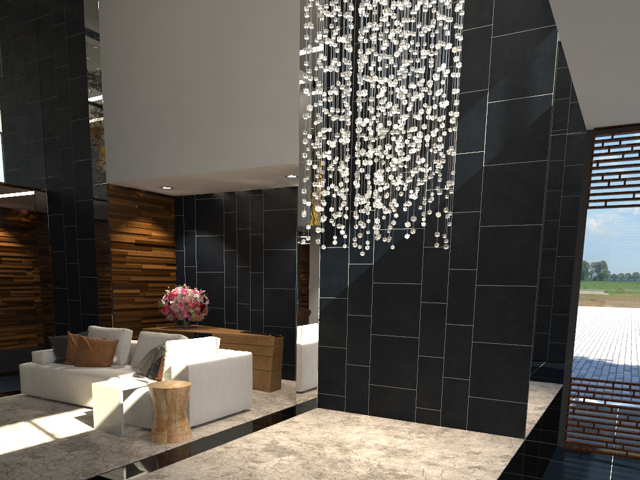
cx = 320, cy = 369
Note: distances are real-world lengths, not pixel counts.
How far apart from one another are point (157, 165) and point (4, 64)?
2.83 m

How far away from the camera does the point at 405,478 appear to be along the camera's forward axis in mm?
4135

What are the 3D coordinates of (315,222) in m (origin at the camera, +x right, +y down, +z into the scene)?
(-0.05, -1.66, 6.07)

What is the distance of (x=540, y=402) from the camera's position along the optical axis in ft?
16.8

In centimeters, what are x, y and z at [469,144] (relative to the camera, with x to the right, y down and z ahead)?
(142, -214, 514)

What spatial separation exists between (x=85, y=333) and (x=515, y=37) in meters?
5.64

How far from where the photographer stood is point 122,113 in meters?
7.30

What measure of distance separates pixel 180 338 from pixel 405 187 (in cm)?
297

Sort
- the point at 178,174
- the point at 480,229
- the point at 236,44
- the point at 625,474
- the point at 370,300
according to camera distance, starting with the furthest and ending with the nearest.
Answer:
1. the point at 178,174
2. the point at 236,44
3. the point at 370,300
4. the point at 480,229
5. the point at 625,474

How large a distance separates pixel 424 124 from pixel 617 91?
141 cm

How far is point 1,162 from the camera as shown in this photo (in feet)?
25.2

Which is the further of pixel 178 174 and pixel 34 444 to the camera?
pixel 178 174

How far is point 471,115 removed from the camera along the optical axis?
509 cm

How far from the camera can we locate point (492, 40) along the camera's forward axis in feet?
16.1

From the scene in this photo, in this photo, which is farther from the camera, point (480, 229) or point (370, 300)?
point (370, 300)

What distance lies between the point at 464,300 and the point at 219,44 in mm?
4255

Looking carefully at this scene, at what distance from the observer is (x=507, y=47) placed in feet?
16.0

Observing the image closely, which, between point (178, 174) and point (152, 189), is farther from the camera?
point (152, 189)

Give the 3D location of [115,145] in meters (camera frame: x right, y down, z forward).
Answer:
(-2.82, -3.09, 7.45)

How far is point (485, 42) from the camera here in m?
4.95

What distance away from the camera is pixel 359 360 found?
6.03m

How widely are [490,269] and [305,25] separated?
2.66m

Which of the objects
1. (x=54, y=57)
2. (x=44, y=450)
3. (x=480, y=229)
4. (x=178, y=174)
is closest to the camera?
(x=44, y=450)
